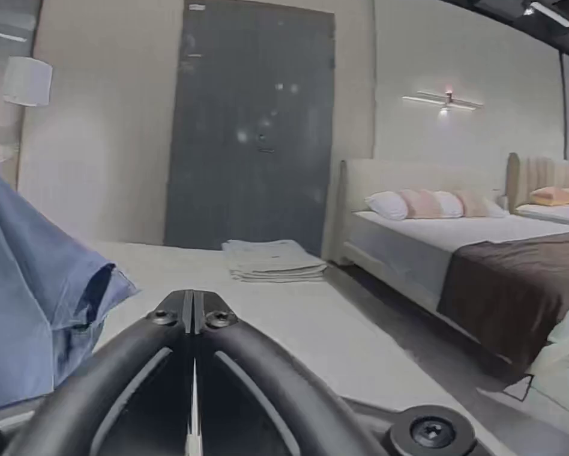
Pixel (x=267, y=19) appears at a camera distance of 2.668m.
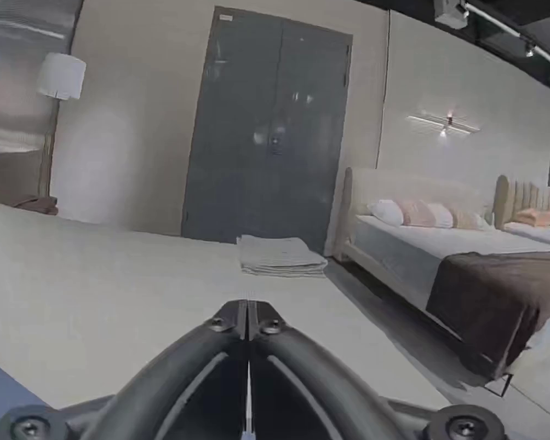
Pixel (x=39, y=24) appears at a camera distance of 1.643m.
